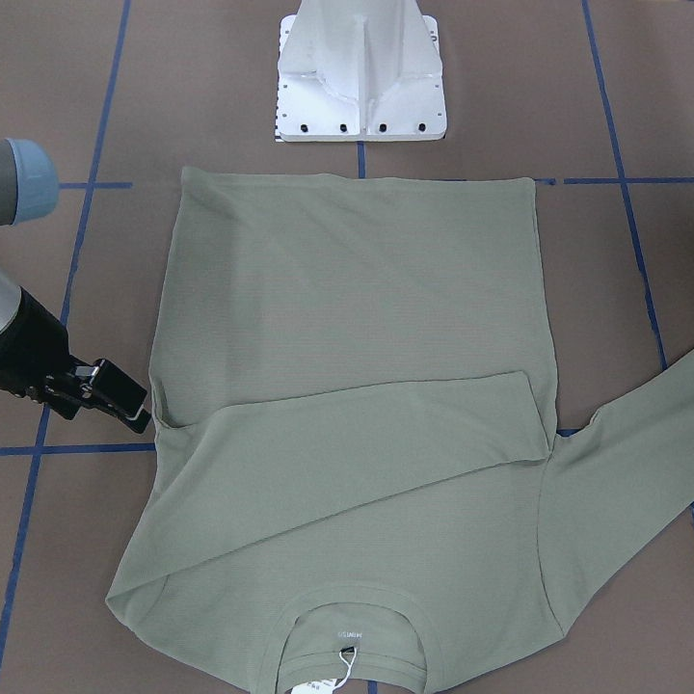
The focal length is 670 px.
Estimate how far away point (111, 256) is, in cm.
92.6
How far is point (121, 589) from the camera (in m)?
0.734
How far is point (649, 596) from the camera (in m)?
0.770
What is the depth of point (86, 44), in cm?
108.8
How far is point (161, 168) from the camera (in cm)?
99.4
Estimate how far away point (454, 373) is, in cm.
87.5
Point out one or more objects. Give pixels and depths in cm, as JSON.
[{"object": "white shirt price tag", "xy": [319, 685], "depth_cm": 71.6}]
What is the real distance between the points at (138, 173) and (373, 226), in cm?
36.0
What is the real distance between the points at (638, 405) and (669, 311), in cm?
15.5
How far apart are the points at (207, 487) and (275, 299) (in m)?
0.267
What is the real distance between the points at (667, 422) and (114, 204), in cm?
82.4
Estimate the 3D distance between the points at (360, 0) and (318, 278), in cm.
37.3
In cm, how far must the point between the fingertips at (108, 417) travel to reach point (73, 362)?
10.9
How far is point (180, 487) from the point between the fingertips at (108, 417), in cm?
14.6
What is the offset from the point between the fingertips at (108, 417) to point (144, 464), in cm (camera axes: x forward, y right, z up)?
13.8, -1.9, -7.0
